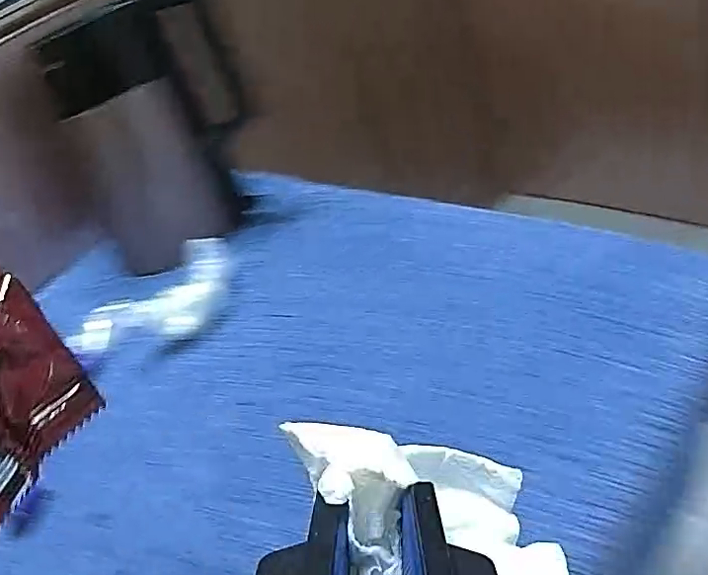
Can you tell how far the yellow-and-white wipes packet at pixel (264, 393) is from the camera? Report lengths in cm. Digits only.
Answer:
yellow-and-white wipes packet not found
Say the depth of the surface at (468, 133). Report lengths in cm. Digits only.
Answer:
110.7
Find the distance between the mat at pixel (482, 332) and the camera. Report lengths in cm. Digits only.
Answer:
32.9
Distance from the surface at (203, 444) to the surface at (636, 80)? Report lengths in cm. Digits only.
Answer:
89.4
